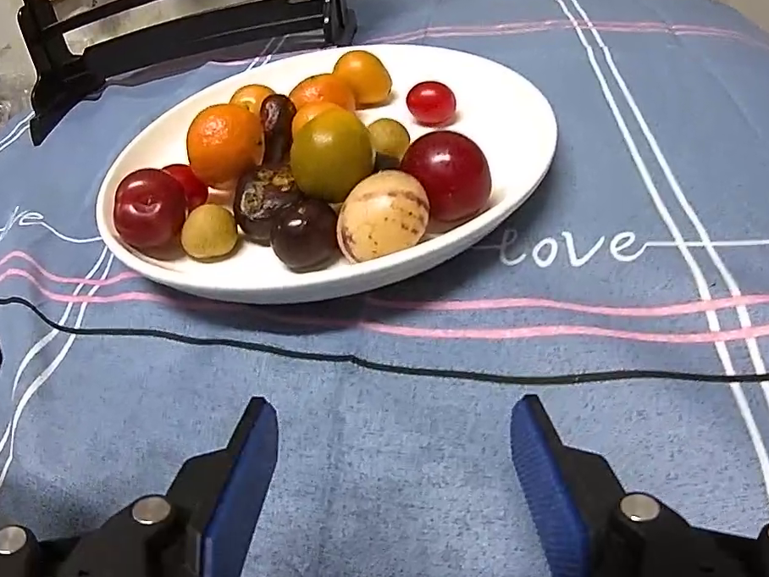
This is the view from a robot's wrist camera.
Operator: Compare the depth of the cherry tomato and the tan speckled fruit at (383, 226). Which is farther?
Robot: The cherry tomato.
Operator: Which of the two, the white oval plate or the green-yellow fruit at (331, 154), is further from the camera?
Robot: The white oval plate.
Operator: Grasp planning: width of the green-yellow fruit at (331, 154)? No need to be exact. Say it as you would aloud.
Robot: Four centimetres.
